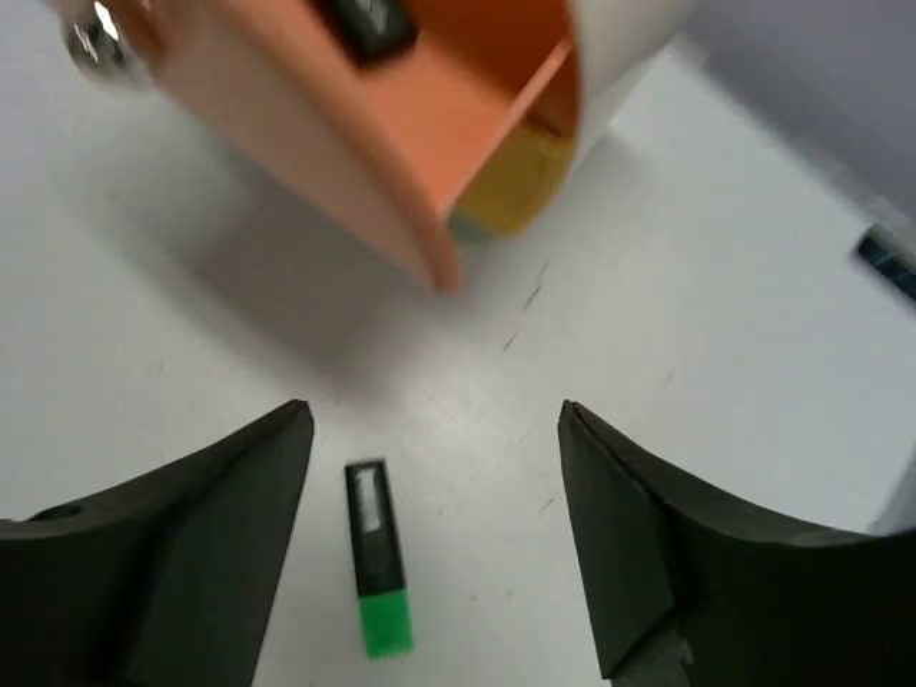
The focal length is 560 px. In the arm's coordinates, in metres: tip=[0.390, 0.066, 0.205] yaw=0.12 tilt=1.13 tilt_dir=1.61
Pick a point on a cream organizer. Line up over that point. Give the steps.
Cream organizer: pixel (475, 122)
Where the gripper would land: (398, 455)
Gap right in the image ≈ 0.014 m
Gap up in the image ≈ 0.102 m
Image right, in the arm's axes = (cos(yaw), sin(yaw)) = (cos(0.12), sin(0.12)) = (0.993, 0.120)
Image up, in the arm's axes = (-sin(yaw), cos(yaw)) = (-0.120, 0.993)
Move = gap right * image right + gap up * image up = 0.014 * (0.993, 0.120) + 0.102 * (-0.120, 0.993) = (0.002, 0.103) m
Goal = tip + move = (0.390, 0.066) + (0.002, 0.103) = (0.392, 0.169) m
Distance to move = sqrt(0.002^2 + 0.103^2) = 0.103 m
Lined up to begin with (within 0.02 m)? 0.103 >= 0.02, so no
